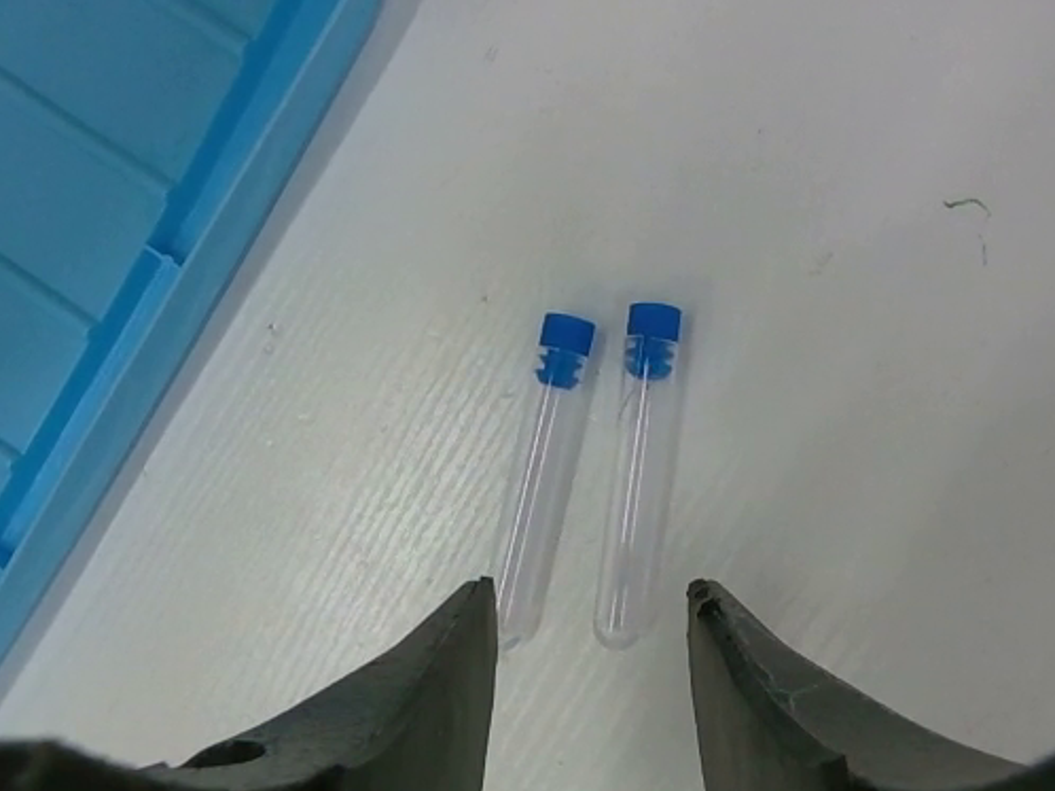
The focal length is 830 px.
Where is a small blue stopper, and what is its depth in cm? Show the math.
Position in the image: (566, 336)
Endpoints: (554, 387), (572, 317)
Apparent size = sqrt((572 - 554)**2 + (387 - 317)**2) = 72 px
True size ~ 1.7 cm
Distance = focal length * true size / apparent size = 830 * 1.7 / 72 = 19.6 cm
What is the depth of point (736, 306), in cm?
20.4
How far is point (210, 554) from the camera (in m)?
0.220
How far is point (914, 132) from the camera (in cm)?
19.9
